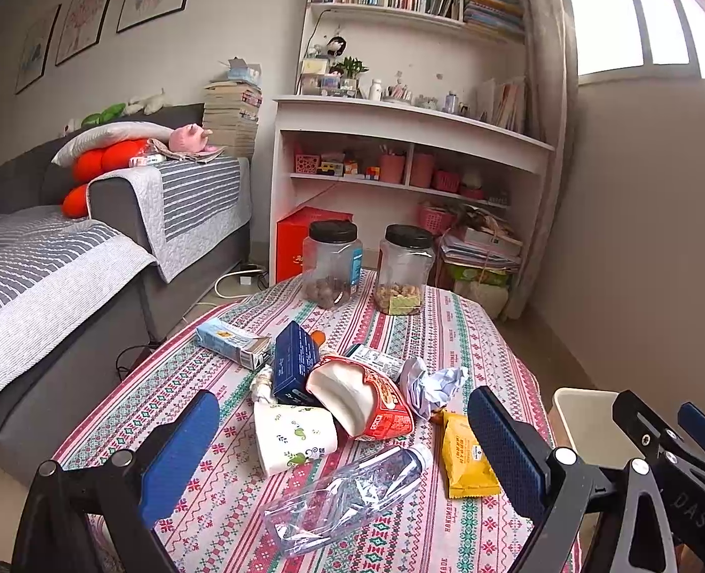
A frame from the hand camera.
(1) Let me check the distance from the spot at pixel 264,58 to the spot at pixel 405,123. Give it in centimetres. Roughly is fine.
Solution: Roughly 79 cm
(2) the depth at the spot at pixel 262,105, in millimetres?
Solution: Roughly 1205 mm
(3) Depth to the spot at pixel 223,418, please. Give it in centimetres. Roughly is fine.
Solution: Roughly 34 cm
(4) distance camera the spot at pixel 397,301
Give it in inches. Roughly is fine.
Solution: Roughly 24 in
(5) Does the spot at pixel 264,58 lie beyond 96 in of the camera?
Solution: No
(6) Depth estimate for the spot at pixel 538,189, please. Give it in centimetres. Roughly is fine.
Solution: Roughly 99 cm
